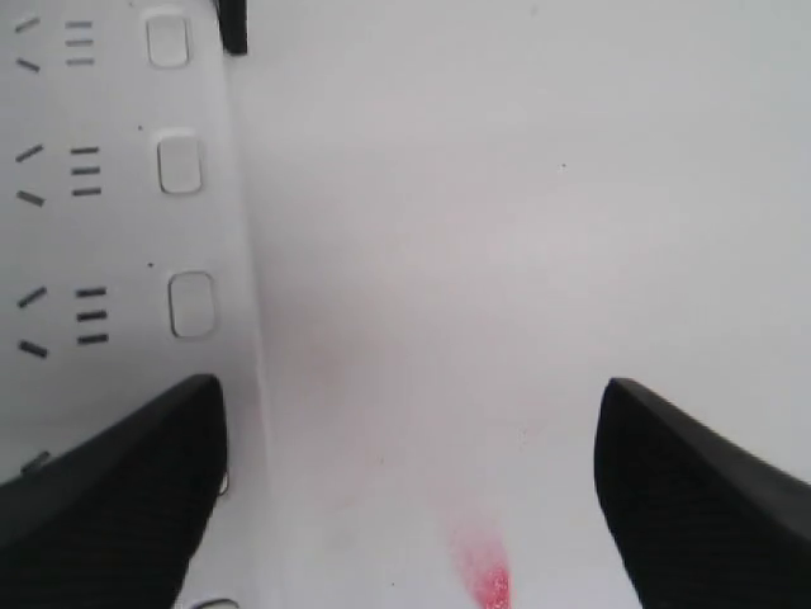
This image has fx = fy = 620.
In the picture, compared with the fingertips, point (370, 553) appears lower.
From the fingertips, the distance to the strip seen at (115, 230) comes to 11 centimetres.
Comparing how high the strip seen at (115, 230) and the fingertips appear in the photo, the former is higher.
